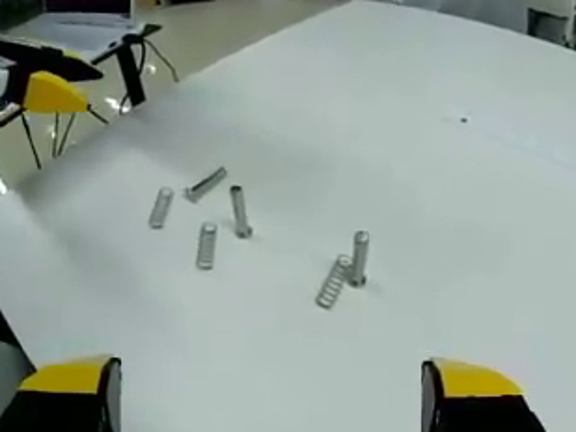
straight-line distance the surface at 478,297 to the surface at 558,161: 0.284 metres
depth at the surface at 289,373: 0.285 metres
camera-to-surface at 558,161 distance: 0.450 metres
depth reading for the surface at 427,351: 0.288 metres
